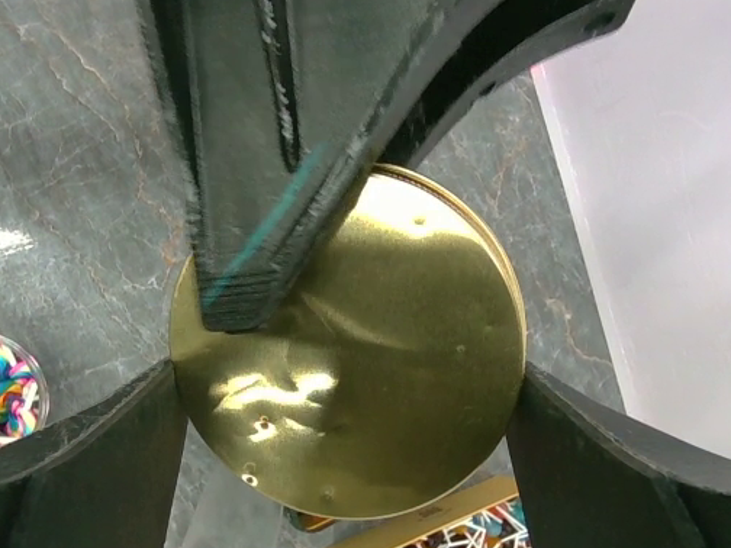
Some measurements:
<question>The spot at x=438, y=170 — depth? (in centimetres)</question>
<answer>52.9cm</answer>
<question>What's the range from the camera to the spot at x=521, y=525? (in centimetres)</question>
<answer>46.6cm</answer>
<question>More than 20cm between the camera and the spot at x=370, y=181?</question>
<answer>No</answer>
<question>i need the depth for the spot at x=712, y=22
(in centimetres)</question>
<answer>46.0cm</answer>
